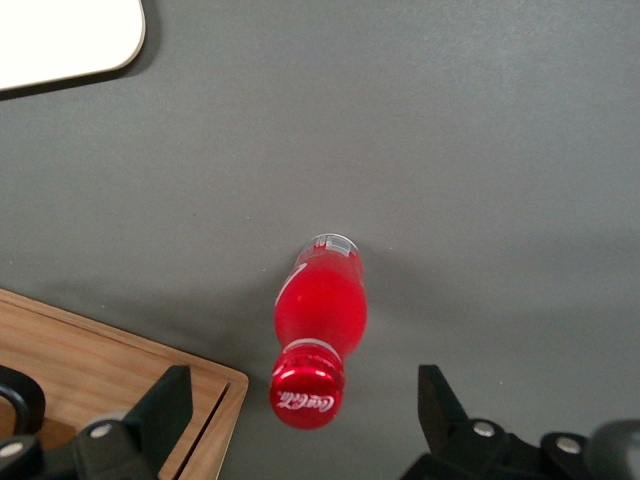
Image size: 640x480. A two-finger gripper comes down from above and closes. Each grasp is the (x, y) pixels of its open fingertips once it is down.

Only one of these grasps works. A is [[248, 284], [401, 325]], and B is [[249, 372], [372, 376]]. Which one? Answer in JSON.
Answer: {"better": "B", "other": "slips"}

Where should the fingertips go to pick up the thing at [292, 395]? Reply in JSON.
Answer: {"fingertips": [[253, 349], [367, 365]]}

